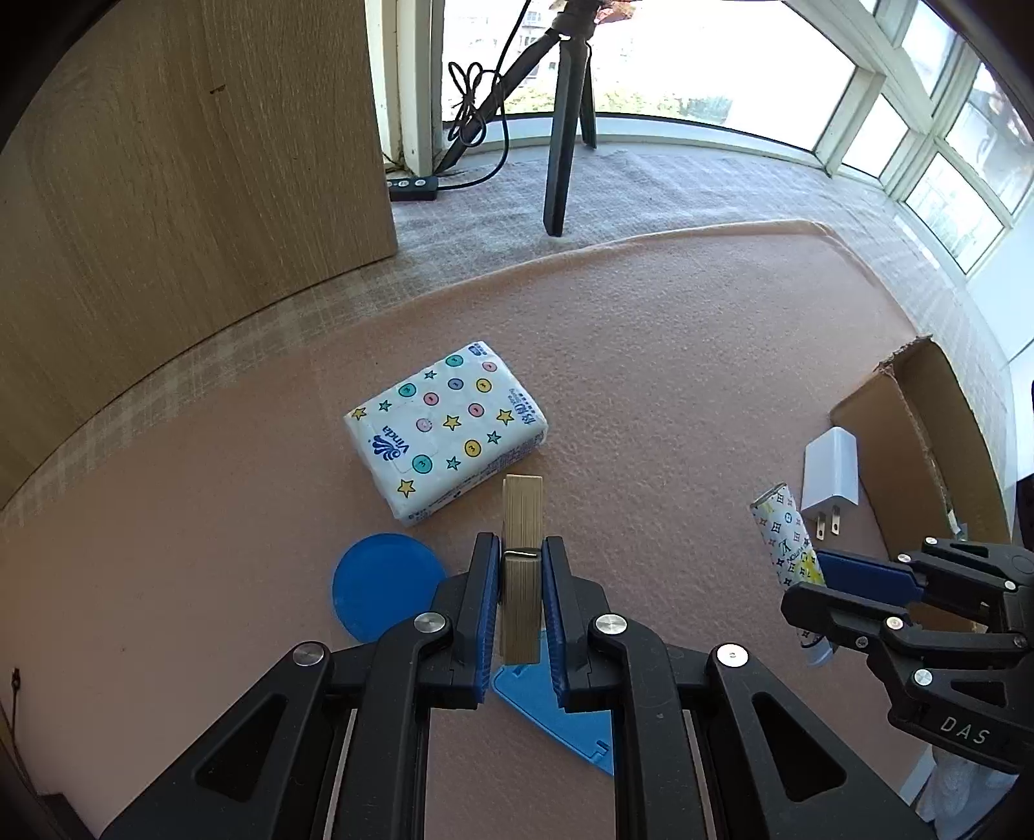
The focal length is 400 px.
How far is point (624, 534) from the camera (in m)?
0.18
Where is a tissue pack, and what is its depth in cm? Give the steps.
Pixel: (446, 430)
Endpoints: (371, 474), (519, 382)
Apparent span = √((519 − 371)² + (474 − 382)²) = 174 px
Real span ≈ 7.4 cm
Depth = focal length × real span ÷ apparent span = 400 × 7.4 ÷ 174 = 17.0 cm
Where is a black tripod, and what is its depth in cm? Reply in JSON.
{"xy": [566, 130], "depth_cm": 21.6}
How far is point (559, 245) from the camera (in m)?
0.26
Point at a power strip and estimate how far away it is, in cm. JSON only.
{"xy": [414, 188], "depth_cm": 26.6}
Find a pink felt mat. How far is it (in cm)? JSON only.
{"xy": [647, 336], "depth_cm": 22.9}
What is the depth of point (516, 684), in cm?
14.3
